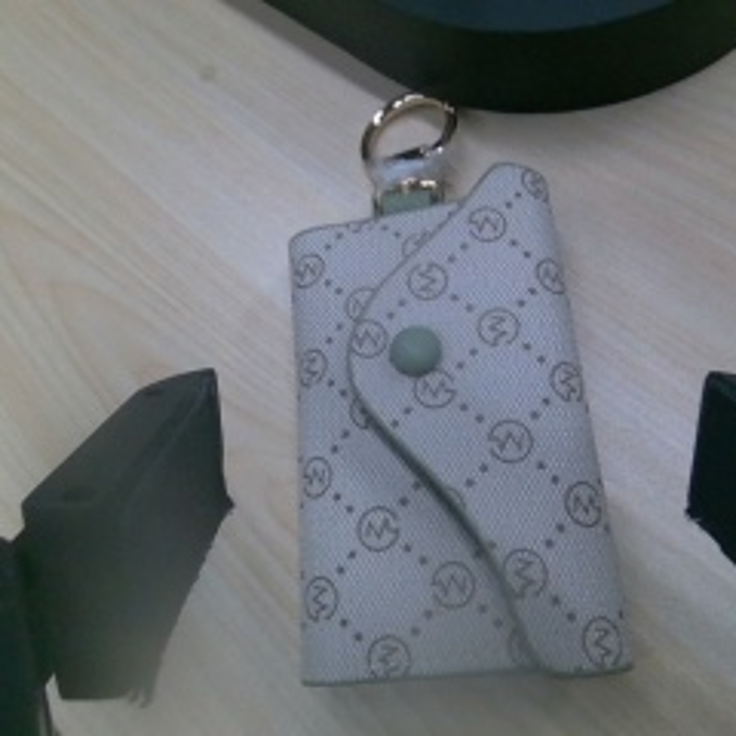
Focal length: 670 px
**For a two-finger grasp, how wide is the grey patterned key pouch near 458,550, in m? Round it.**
0.06 m

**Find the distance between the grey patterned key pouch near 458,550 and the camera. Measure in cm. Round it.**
13 cm

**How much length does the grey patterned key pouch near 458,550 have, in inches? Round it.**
4 in

